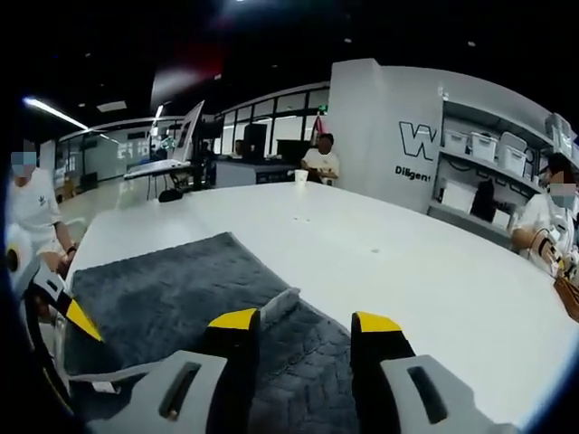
Okay, the spot at pixel 447,159 versus the spot at pixel 340,350: which one's closer to the camera?
A: the spot at pixel 447,159
B: the spot at pixel 340,350
B: the spot at pixel 340,350
Which is at a greater distance from the camera, the spot at pixel 384,139 or the spot at pixel 214,197?
A: the spot at pixel 214,197
B: the spot at pixel 384,139
B: the spot at pixel 384,139
Distance between the spot at pixel 414,153 and the spot at pixel 293,104 please
A: 1.4 m
B: 2.9 m
B: 2.9 m
Depth estimate for the spot at pixel 293,104, please.
A: 1.8 m
B: 3.7 m
B: 3.7 m
Tell me how far into the scene the spot at pixel 414,153 sits, measured from the camera.
A: 1.3 m
B: 2.1 m
B: 2.1 m
